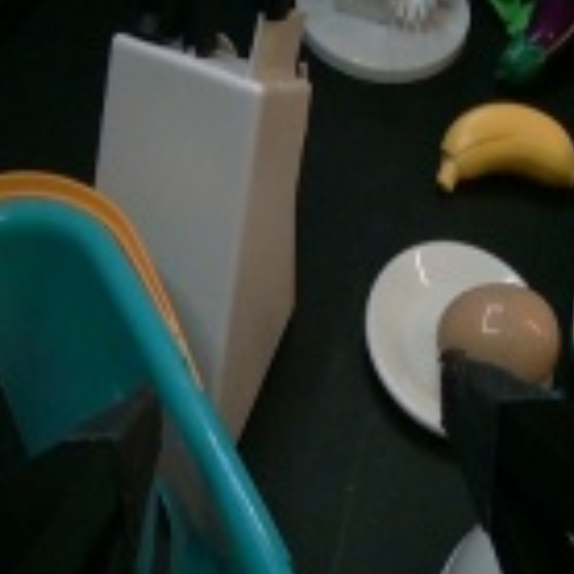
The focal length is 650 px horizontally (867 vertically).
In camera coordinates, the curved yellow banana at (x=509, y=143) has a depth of 17.0in.
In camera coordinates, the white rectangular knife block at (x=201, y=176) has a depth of 10.8in.
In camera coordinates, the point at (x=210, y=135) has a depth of 10.6in.
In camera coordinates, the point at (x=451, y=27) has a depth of 20.9in.
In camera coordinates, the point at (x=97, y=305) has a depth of 8.9in.
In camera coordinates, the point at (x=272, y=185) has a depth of 11.5in.
